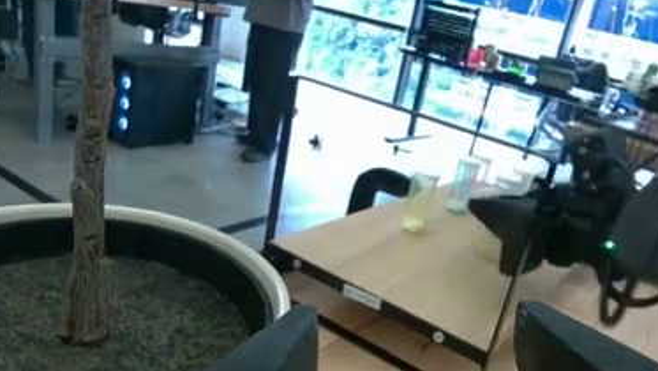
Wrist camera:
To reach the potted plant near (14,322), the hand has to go left.
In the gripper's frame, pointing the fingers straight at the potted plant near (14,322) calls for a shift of 12.4 centimetres to the left and 3.6 centimetres down.
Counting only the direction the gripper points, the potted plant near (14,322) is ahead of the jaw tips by 6.6 centimetres.
